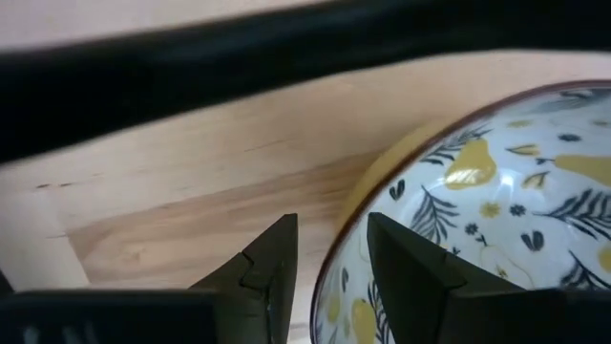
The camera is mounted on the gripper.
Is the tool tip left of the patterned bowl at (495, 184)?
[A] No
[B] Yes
B
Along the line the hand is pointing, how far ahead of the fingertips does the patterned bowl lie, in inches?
0.7 in
